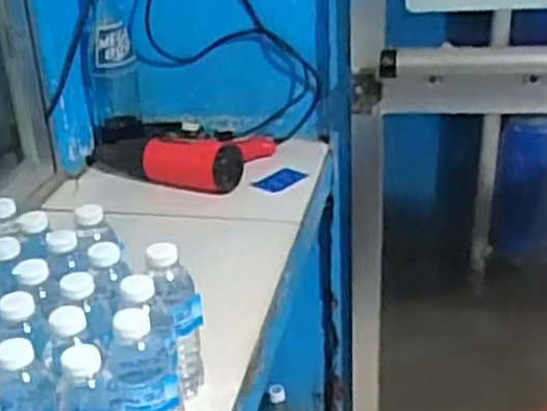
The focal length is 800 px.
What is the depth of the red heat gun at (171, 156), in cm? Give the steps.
Edges: (98, 128), (270, 156)
Physical size: about 29.4 cm
Apparent size = sqrt((270 - 98)^2 + (156 - 128)^2) = 174 px
Distance from the camera = focal length * physical size / apparent size = 800 * 29.4 / 174 = 135.2 cm
